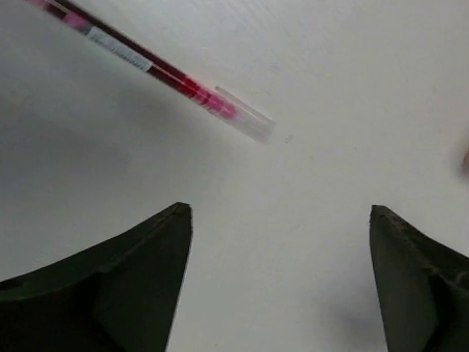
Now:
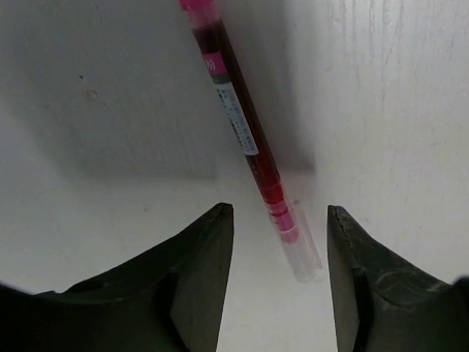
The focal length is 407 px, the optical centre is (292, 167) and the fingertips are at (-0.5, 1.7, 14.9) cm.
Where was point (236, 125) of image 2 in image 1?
[123, 54]
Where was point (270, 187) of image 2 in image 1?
[182, 84]
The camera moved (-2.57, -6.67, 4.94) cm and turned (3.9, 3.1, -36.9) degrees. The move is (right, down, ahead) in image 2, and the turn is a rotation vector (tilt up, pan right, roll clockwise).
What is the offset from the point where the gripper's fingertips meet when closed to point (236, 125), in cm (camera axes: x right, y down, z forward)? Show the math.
In image 1: (123, 54)
Lens distortion: small
Corrected for the turn = (123, 54) rotated by (-3.9, -3.1, 36.9) degrees = (196, -5)
Shift in y = -5 - 125 = -130 px
Pixels from centre = -5 - 167 = -172 px
Depth = (focal length * move down - pixels from centre * move ahead) / shift = (407 * (-6.67) - (-172) * 4.94) / (-130) = (-2714.69 - (-849.68)) / (-130) = -1865.01 / (-130) = 14.3 cm
Right of the camera = (x - centre x) * depth / focal length = (236 - 292) * 14.3 / 407 = -2.0 cm
Down from the camera = (y - centre y) * depth / focal length = (125 - 167) * 14.3 / 407 = -1.5 cm
Offset = (right, down, depth) - fingertips = (-2.0, -1.5, 14.3) - (-0.5, 1.7, 14.9) = (-1.5, -3.2, -0.6) cm
Would the fingertips close on that exact spot? no
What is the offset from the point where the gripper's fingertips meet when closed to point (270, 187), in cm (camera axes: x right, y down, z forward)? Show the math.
In image 1: (182, 84)
Lens distortion: small
Corrected for the turn = (182, 84) rotated by (-3.9, -3.1, 36.9) degrees = (225, 54)
Shift in y = 54 - 187 = -133 px
Pixels from centre = 54 - 167 = -113 px
Depth = (focal length * move down - pixels from centre * move ahead) / shift = (407 * (-6.67) - (-113) * 4.94) / (-133) = (-2714.69 - (-558.22)) / (-133) = -2156.47 / (-133) = 16.2 cm
Right of the camera = (x - centre x) * depth / focal length = (270 - 292) * 16.2 / 407 = -0.9 cm
Down from the camera = (y - centre y) * depth / focal length = (187 - 167) * 16.2 / 407 = 0.8 cm
Offset = (right, down, depth) - fingertips = (-0.9, 0.8, 16.2) - (-0.5, 1.7, 14.9) = (-0.4, -0.9, 1.3) cm
Would the fingertips close on that exact spot? maybe
